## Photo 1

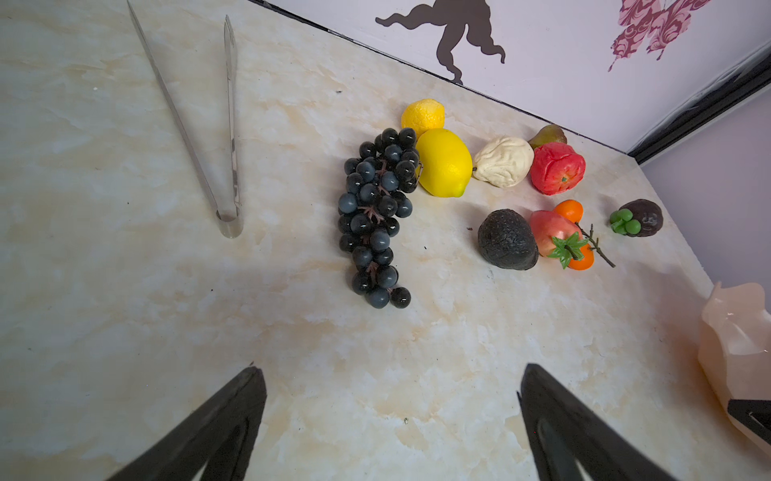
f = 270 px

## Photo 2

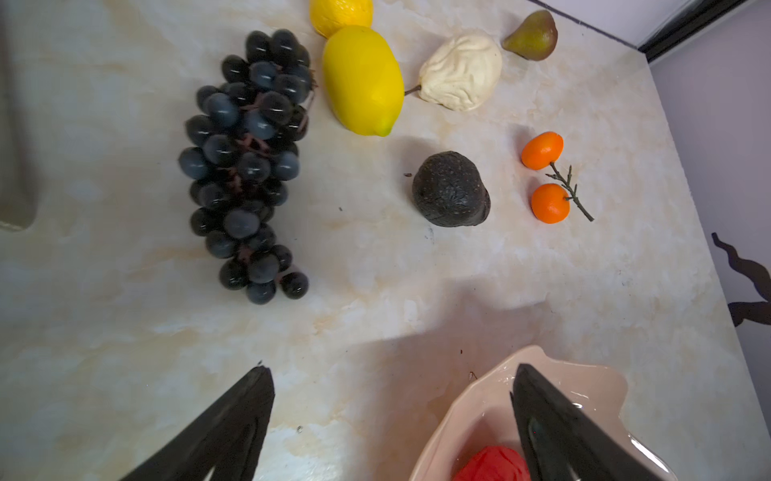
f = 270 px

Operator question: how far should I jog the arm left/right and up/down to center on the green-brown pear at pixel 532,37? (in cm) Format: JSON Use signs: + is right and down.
{"right_cm": 18.5, "down_cm": -13.8}
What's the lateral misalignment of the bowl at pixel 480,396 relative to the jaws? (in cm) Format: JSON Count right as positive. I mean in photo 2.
{"right_cm": 6.6}
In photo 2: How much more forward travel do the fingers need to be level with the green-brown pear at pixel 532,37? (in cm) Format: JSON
{"answer_cm": 34.4}
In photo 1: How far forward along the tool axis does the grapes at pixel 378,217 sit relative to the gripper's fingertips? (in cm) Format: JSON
{"answer_cm": 16.9}
